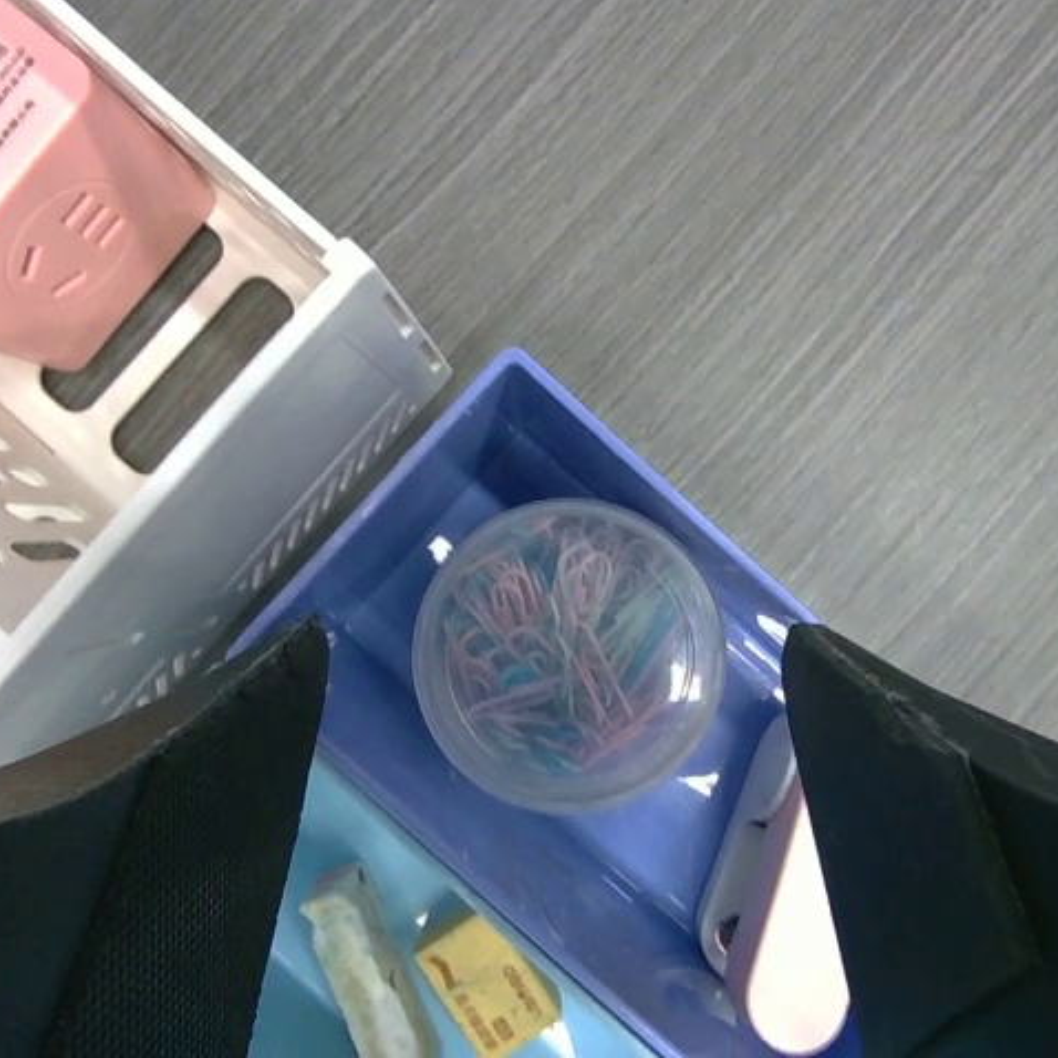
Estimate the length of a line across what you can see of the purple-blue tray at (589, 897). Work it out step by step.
Real span ≈ 7.3 cm
Opposite edges: (467, 883), (757, 566)
Span in pixels = √((757 − 467)² + (883 − 566)²) = 430 px
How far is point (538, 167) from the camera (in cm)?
22.2
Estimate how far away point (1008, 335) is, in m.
0.224
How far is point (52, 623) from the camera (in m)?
0.132
